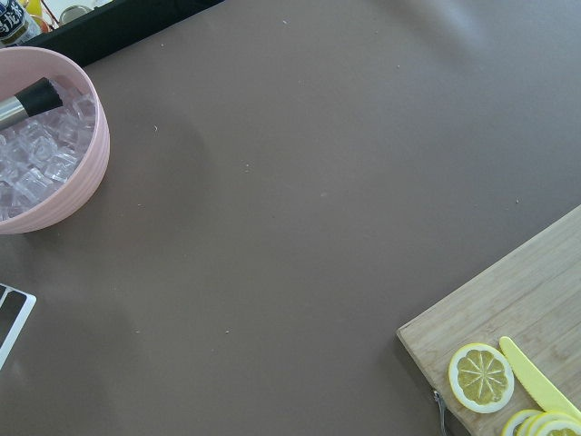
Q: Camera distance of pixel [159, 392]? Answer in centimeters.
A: 40.5cm
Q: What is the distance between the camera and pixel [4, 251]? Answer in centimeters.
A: 46.0cm
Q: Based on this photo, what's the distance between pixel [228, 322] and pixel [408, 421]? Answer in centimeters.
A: 19.4cm
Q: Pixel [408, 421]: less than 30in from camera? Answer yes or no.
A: yes
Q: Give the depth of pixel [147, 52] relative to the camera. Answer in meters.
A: 0.542m
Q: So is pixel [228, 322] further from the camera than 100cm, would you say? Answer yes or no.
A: no
